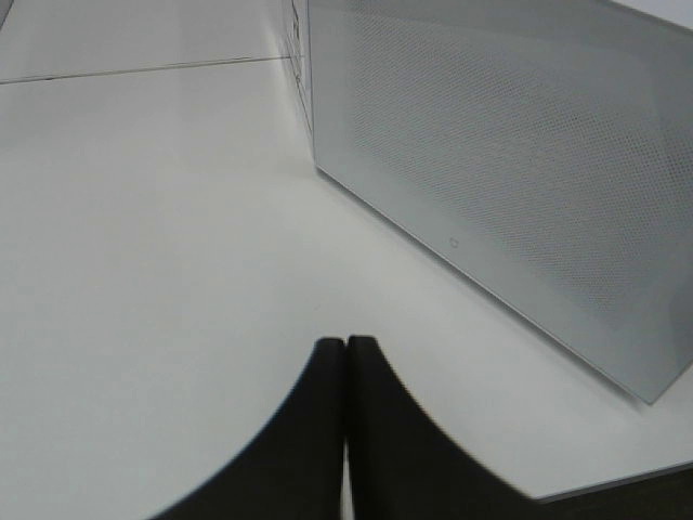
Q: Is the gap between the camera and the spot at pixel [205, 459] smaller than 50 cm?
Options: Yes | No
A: Yes
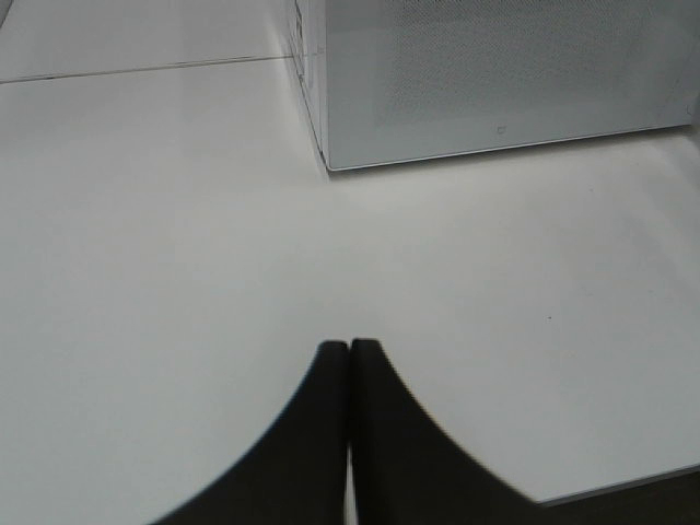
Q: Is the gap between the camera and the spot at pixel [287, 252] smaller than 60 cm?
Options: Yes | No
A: Yes
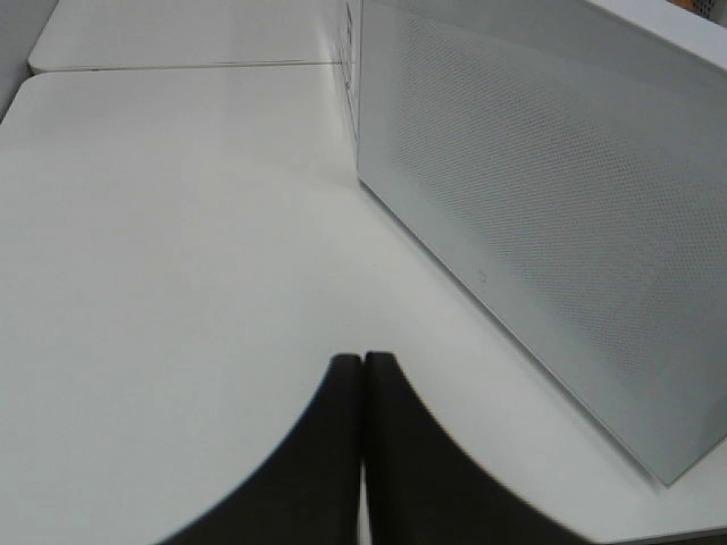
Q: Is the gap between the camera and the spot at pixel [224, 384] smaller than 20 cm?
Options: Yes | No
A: No
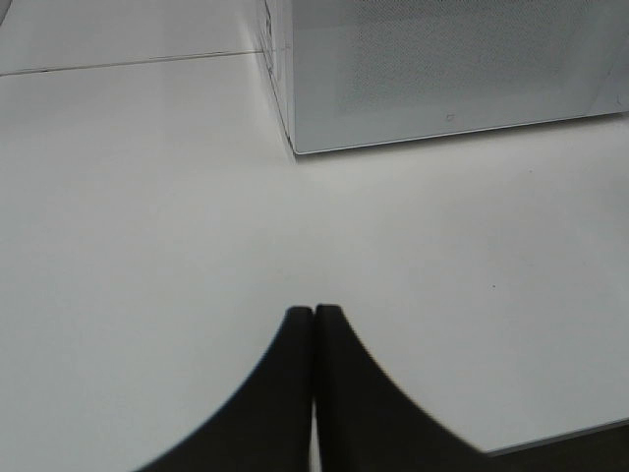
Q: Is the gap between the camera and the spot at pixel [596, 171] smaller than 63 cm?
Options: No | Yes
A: Yes
